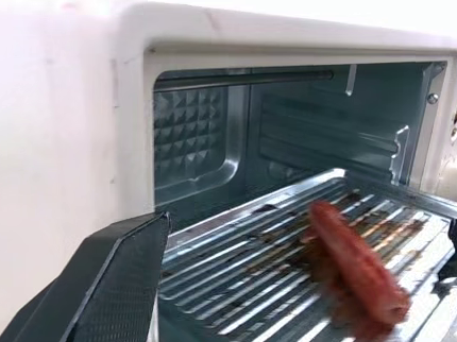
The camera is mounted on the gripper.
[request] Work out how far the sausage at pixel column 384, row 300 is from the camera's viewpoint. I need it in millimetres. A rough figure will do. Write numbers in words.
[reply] Two hundred twenty-six millimetres.
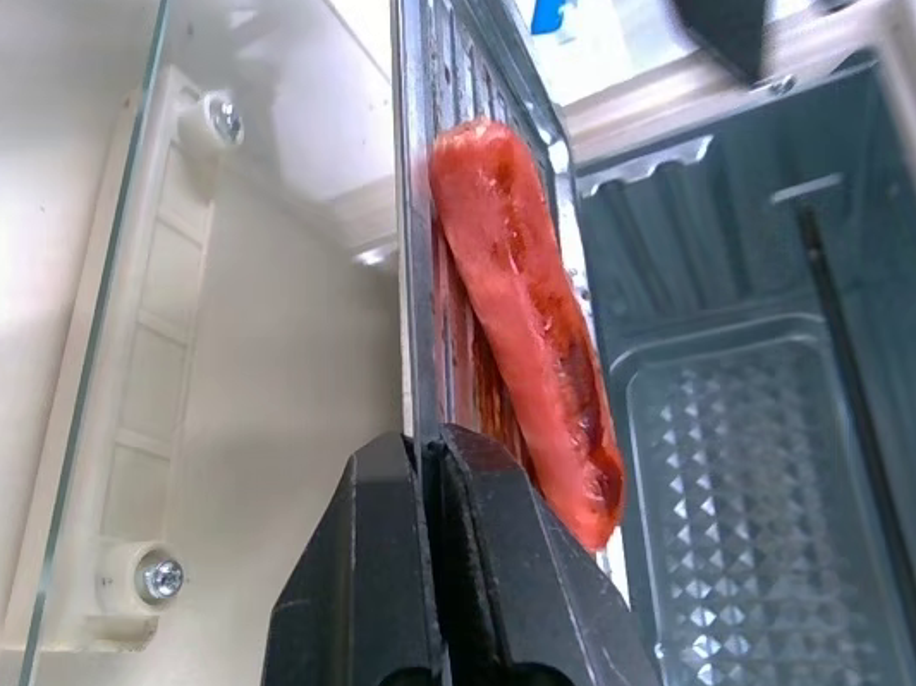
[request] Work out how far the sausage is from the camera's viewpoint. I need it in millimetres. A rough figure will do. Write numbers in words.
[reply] One hundred ten millimetres.
